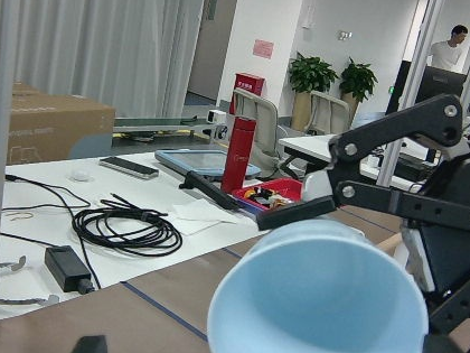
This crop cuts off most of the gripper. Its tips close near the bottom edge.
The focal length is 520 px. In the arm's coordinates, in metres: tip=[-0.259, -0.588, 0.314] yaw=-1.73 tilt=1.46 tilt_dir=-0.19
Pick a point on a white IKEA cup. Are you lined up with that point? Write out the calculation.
White IKEA cup: pixel (318, 319)
Where the gripper would land, going straight down: below the picture
Gap right in the picture ≈ 0.030 m
Gap up in the picture ≈ 0.059 m
Picture right, in the arm's axes = (cos(yaw), sin(yaw)) = (cos(-1.73), sin(-1.73)) = (-0.159, -0.987)
Picture up, in the arm's axes = (-sin(yaw), cos(yaw)) = (0.987, -0.159)
Move = gap right * picture right + gap up * picture up = 0.030 * (-0.159, -0.987) + 0.059 * (0.987, -0.159) = (0.053, -0.039) m
Goal = tip + move = (-0.259, -0.588) + (0.053, -0.039) = (-0.206, -0.627) m
Length of the move = sqrt(0.053^2 + (-0.039)^2) = 0.066 m
Lined up (within 0.02 m)? 0.066 >= 0.02, so no
